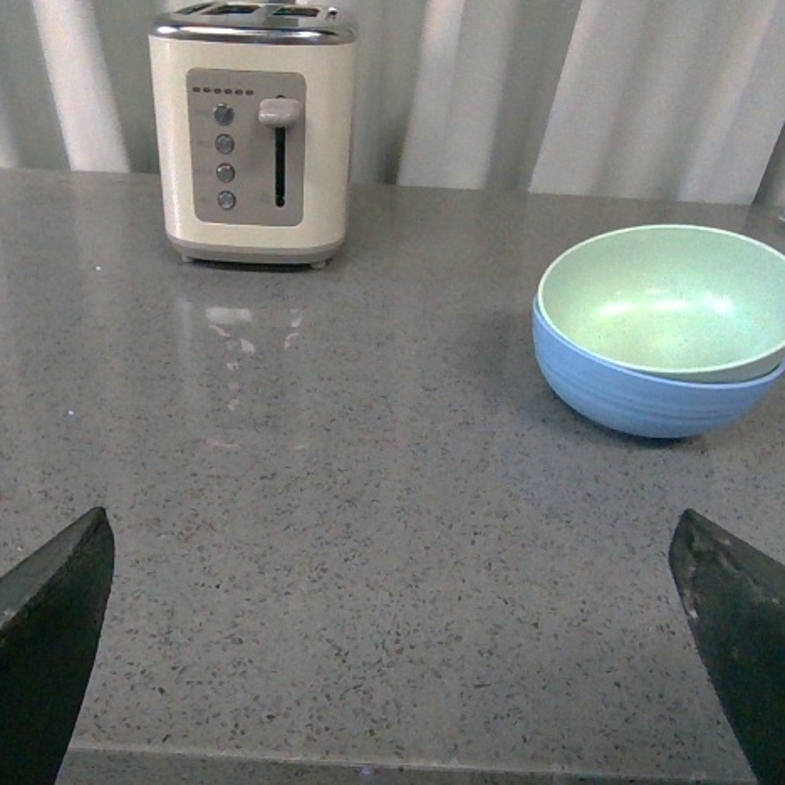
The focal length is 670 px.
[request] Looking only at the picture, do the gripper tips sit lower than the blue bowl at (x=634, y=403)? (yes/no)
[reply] Yes.
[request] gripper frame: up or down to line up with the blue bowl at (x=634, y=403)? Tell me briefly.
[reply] Go down.
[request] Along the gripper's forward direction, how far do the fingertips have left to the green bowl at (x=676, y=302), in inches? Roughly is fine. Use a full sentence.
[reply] Moving straight along its axis, the tool tip reaches the level of the green bowl at (x=676, y=302) after 12 inches.
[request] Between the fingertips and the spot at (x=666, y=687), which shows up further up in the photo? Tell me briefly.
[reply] In the photo, the fingertips appear further up.
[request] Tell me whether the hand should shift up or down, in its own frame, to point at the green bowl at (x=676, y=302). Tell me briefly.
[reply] Go down.
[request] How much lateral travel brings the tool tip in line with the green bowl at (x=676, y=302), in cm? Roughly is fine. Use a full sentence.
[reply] The TCP must translate sideways to align with the green bowl at (x=676, y=302), by 21 centimeters right.
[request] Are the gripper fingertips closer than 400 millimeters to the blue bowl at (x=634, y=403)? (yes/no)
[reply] yes
